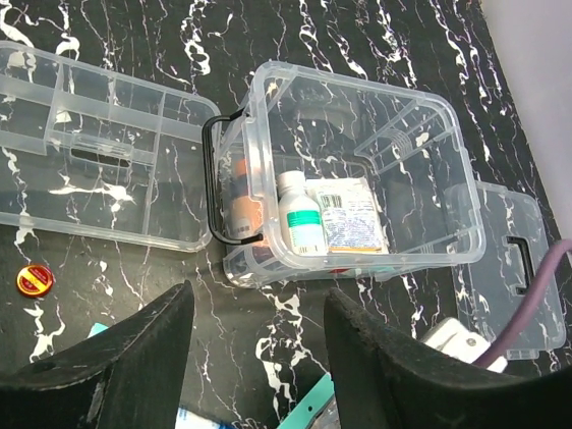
<question>Given the red cap located at x=35, y=278 and the flat packet, which one is farther from the end-effector's fingertips?</question>
<answer>the flat packet</answer>
<question>Measured from the camera's view, what's the offset of the flat packet located at x=347, y=214 from the divided tray located at x=5, y=194 in left/right, up/down and forward/back? Give it in cm.</question>
<answer>29.9cm right, 0.9cm down and 9.6cm forward</answer>
<question>With a reach of 41cm from the fingertips, would the gripper be unable to touch the white bottle without moving the arm? Yes or no?</question>
<answer>no</answer>
